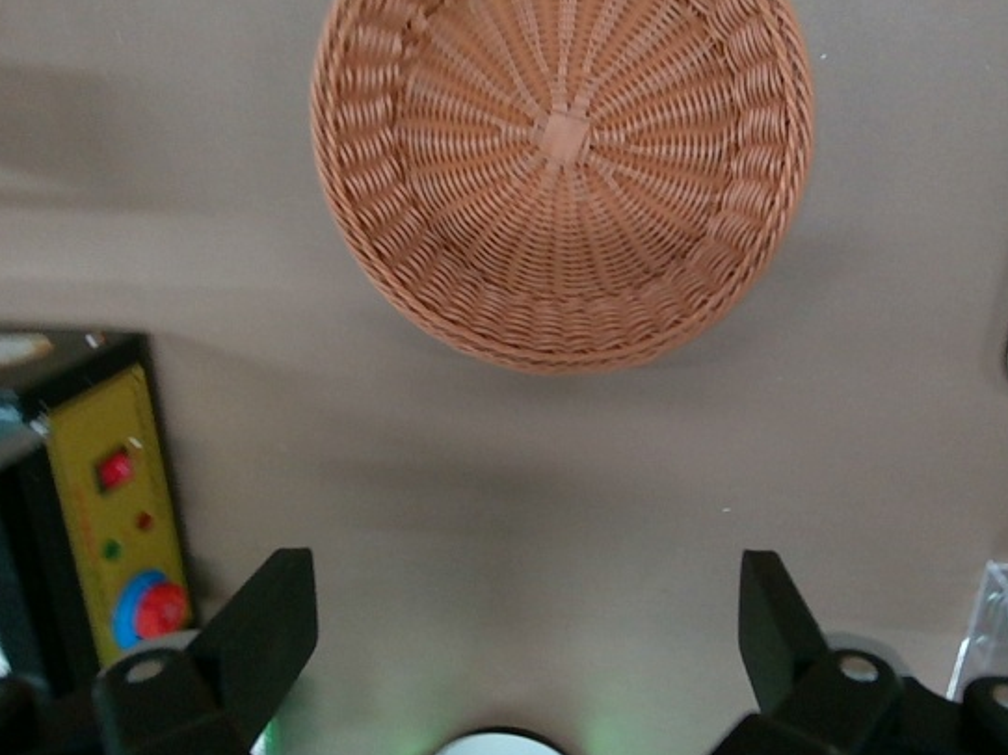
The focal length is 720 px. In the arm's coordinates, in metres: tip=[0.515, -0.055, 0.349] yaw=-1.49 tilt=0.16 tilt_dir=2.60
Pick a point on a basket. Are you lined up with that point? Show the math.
Basket: pixel (564, 116)
Spot straight below the gripper: (611, 261)
Error right in the picture ≈ -0.029 m
Error up in the picture ≈ 0.095 m
Picture right, in the arm's axes = (cos(yaw), sin(yaw)) = (cos(-1.49), sin(-1.49)) = (0.081, -0.997)
Picture up, in the arm's axes = (-sin(yaw), cos(yaw)) = (0.997, 0.081)
Move = error right · picture right + error up · picture up = -0.029 · (0.081, -0.997) + 0.095 · (0.997, 0.081) = (0.092, 0.037) m
Goal = tip + move = (0.515, -0.055) + (0.092, 0.037) = (0.607, -0.018) m
Distance to move = √(0.092² + 0.037²) = 0.099 m
Lined up (within 0.02 m)? 0.099 ≥ 0.02, so no
